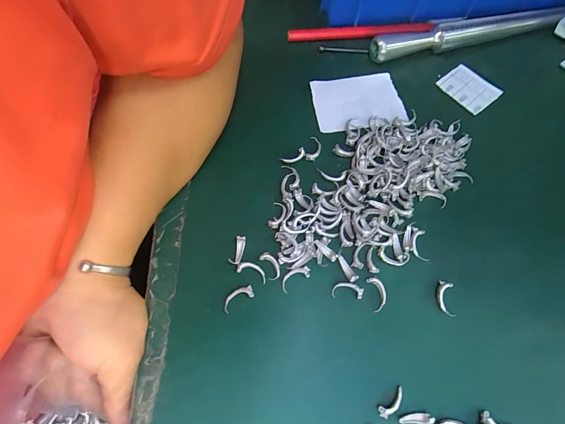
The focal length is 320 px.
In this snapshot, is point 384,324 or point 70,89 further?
point 384,324

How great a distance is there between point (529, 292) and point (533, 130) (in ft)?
0.461

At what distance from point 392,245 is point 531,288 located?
10.2cm

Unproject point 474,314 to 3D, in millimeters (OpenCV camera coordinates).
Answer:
(131, 70, 217)

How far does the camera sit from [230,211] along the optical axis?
246mm

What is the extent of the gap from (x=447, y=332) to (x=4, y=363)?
0.885 ft

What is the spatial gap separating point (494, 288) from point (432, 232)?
56 millimetres

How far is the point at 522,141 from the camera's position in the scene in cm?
26.6

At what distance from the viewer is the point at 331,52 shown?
301 millimetres

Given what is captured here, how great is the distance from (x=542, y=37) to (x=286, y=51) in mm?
240

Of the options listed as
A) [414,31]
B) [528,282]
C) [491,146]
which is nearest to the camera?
[528,282]

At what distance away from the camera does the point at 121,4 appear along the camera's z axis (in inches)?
5.64

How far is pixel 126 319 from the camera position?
0.195 metres

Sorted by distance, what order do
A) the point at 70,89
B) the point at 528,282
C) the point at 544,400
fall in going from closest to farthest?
the point at 70,89
the point at 544,400
the point at 528,282

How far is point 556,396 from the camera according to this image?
201 millimetres

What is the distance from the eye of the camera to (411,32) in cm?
28.5

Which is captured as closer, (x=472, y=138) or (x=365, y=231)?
(x=365, y=231)

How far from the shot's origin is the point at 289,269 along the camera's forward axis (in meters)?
0.225

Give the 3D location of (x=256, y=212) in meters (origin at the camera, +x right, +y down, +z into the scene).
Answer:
(-0.020, 0.001, 0.243)

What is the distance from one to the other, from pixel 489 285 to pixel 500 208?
0.061m

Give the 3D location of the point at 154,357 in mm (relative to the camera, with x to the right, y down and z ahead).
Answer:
(-83, 94, 206)

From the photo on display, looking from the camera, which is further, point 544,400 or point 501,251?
point 501,251

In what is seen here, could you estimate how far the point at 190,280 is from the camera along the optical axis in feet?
0.736
